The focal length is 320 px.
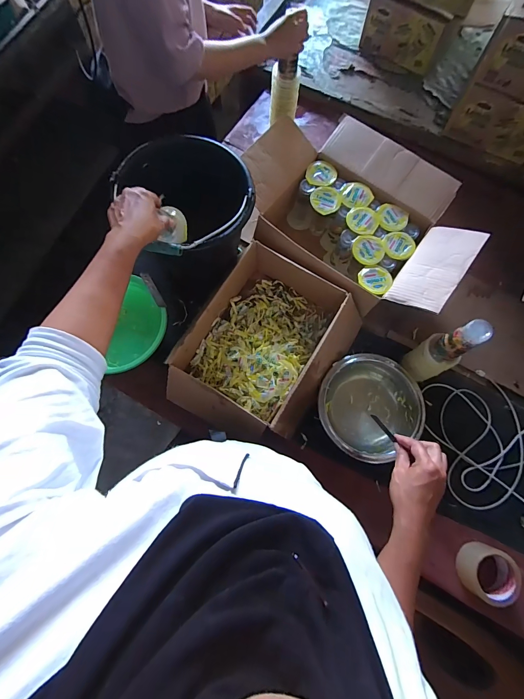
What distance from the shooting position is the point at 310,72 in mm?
993

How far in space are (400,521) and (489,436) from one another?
0.453 m

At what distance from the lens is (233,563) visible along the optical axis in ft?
0.710

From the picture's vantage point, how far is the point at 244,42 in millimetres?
693

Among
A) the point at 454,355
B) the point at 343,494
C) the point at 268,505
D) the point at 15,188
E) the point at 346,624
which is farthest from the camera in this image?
the point at 15,188

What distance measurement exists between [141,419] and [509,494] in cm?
134.3

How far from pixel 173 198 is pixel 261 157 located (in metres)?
0.242

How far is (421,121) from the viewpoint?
94.2 centimetres

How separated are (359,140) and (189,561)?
2.960 feet

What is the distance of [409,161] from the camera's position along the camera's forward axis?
74.6cm

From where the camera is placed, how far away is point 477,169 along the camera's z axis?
3.117ft

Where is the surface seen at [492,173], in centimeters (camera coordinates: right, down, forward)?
(67.0, -51.2, 93.3)

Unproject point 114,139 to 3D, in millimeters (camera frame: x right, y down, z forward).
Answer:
(-651, -925, 1411)

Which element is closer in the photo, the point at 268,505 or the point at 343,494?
the point at 268,505

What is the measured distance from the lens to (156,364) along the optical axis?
2.539ft

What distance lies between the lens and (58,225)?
4.762 ft

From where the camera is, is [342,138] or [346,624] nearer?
[346,624]

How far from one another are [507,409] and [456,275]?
371 mm

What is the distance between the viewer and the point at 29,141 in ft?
3.846

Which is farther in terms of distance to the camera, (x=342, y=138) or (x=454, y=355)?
(x=342, y=138)

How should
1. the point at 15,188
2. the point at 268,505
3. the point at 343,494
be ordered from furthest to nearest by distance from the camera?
the point at 15,188
the point at 343,494
the point at 268,505

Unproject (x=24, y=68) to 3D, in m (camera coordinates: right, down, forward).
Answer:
(-0.754, -0.892, 1.018)

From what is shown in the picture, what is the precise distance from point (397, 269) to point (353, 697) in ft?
2.355
